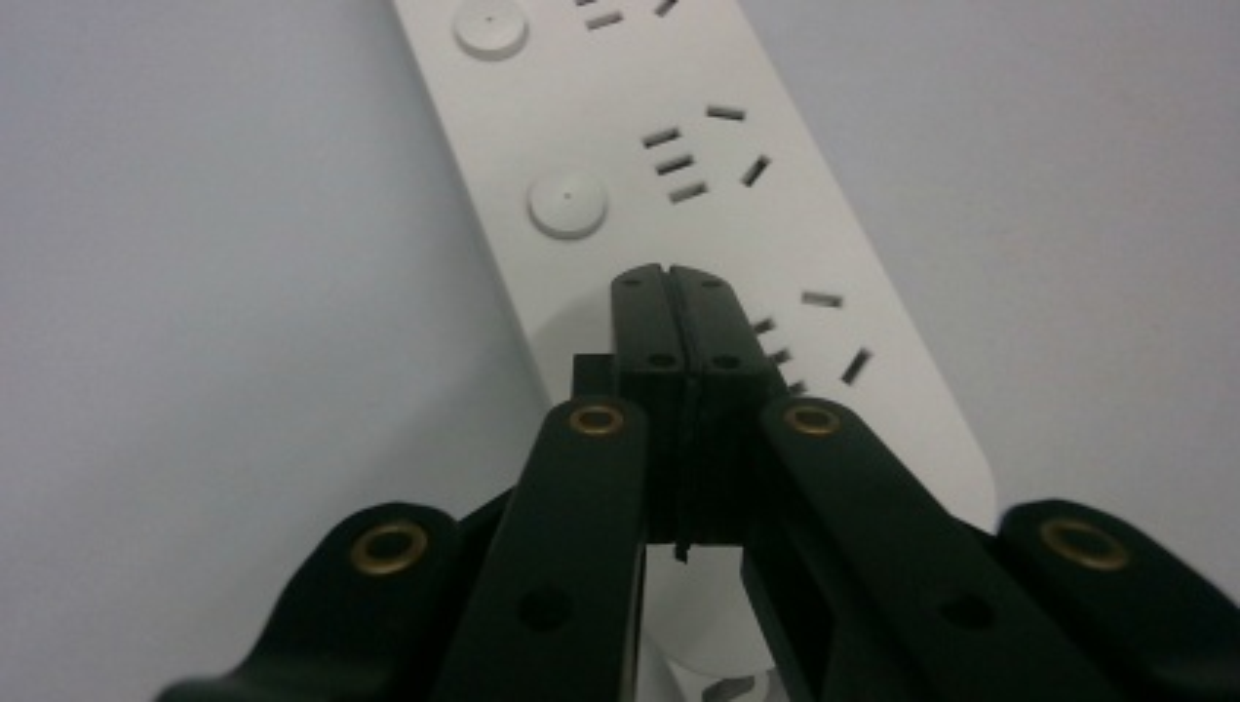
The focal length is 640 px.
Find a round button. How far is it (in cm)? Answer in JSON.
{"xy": [568, 200], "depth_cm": 11.7}
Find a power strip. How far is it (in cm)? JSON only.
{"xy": [732, 176], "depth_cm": 12.2}
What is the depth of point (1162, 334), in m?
0.15
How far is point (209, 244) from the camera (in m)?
0.15
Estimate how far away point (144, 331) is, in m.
0.14
